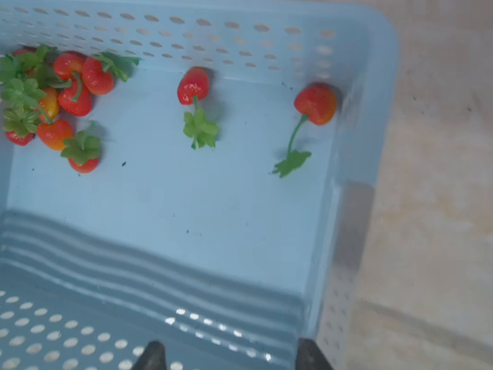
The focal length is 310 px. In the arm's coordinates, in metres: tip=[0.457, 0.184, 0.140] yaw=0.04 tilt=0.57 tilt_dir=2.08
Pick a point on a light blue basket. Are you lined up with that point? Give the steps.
Light blue basket: at (197, 253)
Going straight down, the gripper lands at: (281, 254)
Gap right in the image ≈ -0.061 m
Gap up in the image ≈ -0.004 m
Image right, in the arm's axes = (cos(yaw), sin(yaw)) = (cos(0.04), sin(0.04)) = (0.999, 0.040)
Image up, in the arm's axes = (-sin(yaw), cos(yaw)) = (-0.040, 0.999)
Move = gap right × image right + gap up × image up = -0.061 × (0.999, 0.040) + (-0.004) × (-0.040, 0.999) = (-0.061, -0.006) m
Goal = tip + move = (0.457, 0.184) + (-0.061, -0.006) = (0.396, 0.178) m
Distance to move = √((-0.061)² + (-0.006)²) = 0.061 m
Lined up (within 0.02 m)? 0.061 ≥ 0.02, so no
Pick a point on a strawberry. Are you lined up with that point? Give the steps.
Strawberry: at (317, 100)
Going straight down, the gripper lands at: (281, 254)
Gap right in the image ≈ 0.025 m
Gap up in the image ≈ 0.092 m
Image right, in the arm's axes = (cos(yaw), sin(yaw)) = (cos(0.04), sin(0.04)) = (0.999, 0.040)
Image up, in the arm's axes = (-sin(yaw), cos(yaw)) = (-0.040, 0.999)
Move = gap right × image right + gap up × image up = 0.025 × (0.999, 0.040) + 0.092 × (-0.040, 0.999) = (0.021, 0.093) m
Goal = tip + move = (0.457, 0.184) + (0.021, 0.093) = (0.478, 0.277) m
Distance to move = √(0.021² + 0.093²) = 0.095 m
Lined up (within 0.02 m)? 0.095 ≥ 0.02, so no
